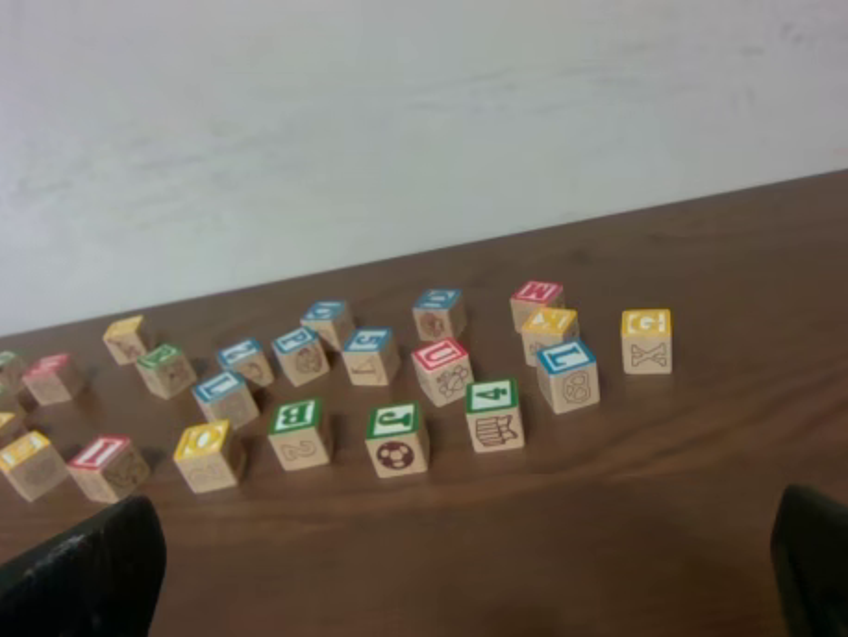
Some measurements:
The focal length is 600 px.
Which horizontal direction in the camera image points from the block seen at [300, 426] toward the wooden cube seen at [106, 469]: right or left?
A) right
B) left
B) left
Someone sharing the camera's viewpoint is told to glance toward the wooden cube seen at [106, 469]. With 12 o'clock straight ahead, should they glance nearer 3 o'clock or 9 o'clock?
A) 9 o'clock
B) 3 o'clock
A) 9 o'clock
